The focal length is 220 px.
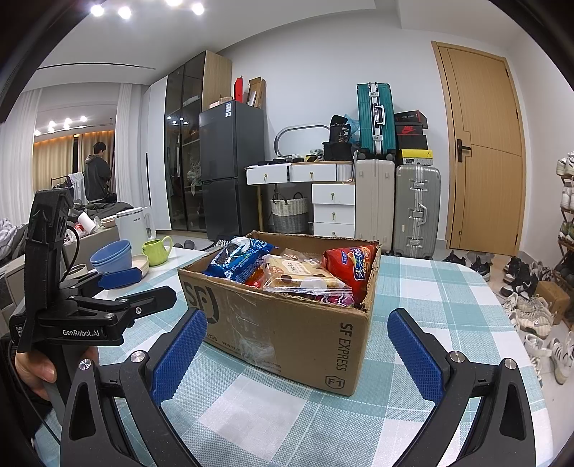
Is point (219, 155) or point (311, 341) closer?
point (311, 341)

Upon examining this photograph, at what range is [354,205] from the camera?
1.88 metres

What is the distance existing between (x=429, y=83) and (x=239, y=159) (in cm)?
249.6

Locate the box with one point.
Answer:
(287,323)

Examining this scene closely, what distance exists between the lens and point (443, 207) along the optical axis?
215.2 cm

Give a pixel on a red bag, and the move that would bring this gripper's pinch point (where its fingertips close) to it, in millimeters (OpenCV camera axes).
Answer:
(354,268), offset (64, -16, 120)

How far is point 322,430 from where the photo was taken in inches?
6.15

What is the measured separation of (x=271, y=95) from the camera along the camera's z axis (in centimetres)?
240.5

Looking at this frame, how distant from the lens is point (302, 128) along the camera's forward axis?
233.1cm

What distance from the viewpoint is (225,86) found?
250.4cm

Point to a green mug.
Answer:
(156, 250)

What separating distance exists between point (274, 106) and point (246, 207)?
4.647 ft

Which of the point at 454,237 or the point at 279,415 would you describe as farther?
the point at 454,237

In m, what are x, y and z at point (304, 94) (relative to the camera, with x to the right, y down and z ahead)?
(0.083, -1.927, 2.235)

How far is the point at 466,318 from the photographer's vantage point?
11.19 inches

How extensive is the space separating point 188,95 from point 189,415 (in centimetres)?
380.7

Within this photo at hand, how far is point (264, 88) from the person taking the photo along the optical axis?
2391 mm

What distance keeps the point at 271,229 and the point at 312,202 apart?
664mm

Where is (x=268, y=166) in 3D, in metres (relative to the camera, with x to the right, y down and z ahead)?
(-0.293, -0.820, 2.051)
